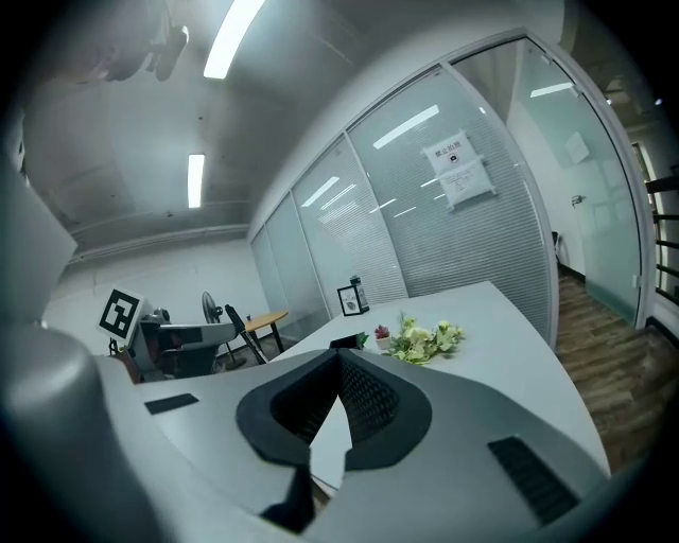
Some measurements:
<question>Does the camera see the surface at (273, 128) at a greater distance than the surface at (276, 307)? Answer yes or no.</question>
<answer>No.</answer>
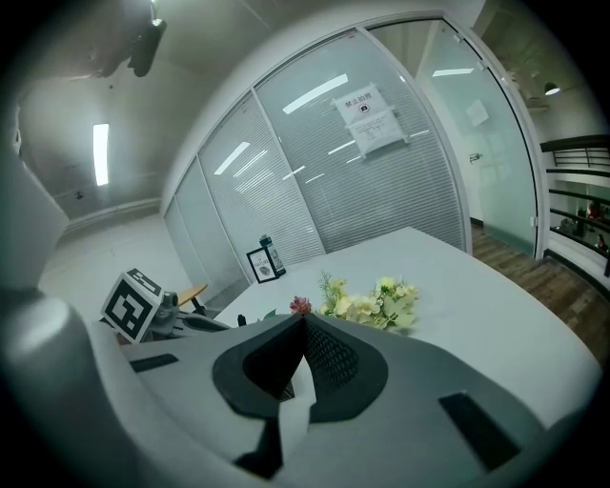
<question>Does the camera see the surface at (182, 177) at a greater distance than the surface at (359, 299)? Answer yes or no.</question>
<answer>Yes.</answer>
